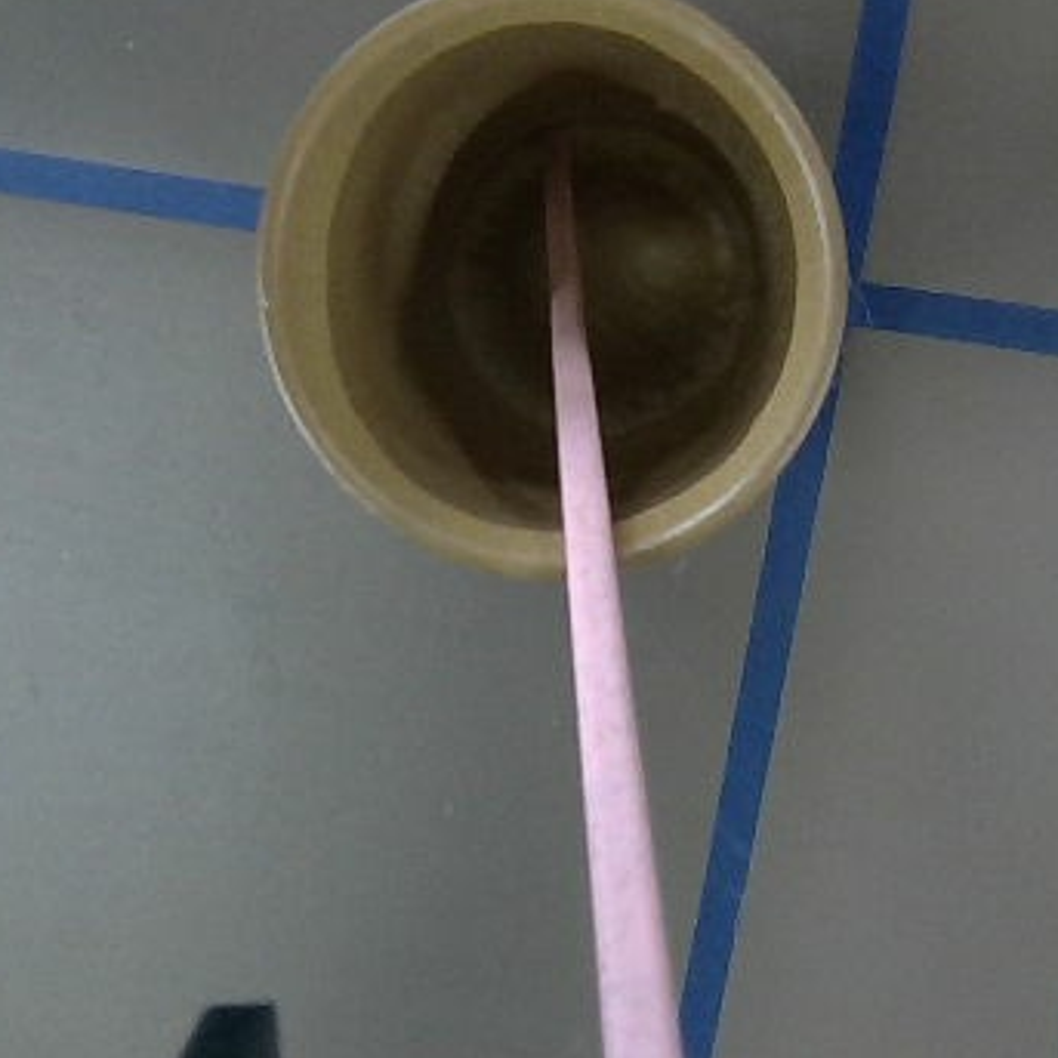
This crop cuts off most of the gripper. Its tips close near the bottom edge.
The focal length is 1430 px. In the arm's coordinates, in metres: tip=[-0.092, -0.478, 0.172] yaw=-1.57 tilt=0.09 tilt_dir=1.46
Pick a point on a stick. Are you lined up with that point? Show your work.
Stick: at (609, 803)
Going straight down, the gripper lands at: (664, 1040)
Gap right in the picture ≈ -0.006 m
Gap up in the picture ≈ 0.025 m
Picture right, in the arm's axes = (cos(yaw), sin(yaw)) = (cos(-1.57), sin(-1.57)) = (0.001, -1.000)
Picture up, in the arm's axes = (-sin(yaw), cos(yaw)) = (1.000, 0.001)
Move = gap right × picture right + gap up × picture up = -0.006 × (0.001, -1.000) + 0.025 × (1.000, 0.001) = (0.025, 0.006) m
Target = tip + move = (-0.092, -0.478) + (0.025, 0.006) = (-0.067, -0.472) m
Length of the move = √(0.025² + 0.006²) = 0.026 m
Lined up (within 0.02 m)? 0.026 ≥ 0.02, so no
